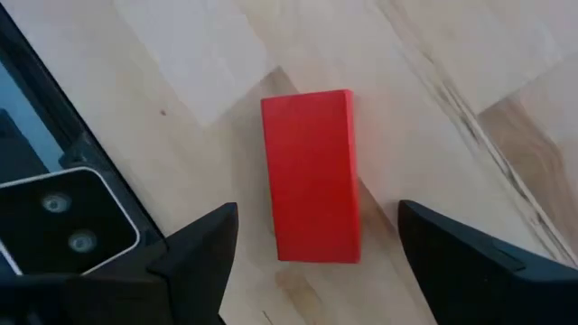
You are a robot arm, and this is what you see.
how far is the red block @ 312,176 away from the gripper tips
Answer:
1.8 centimetres
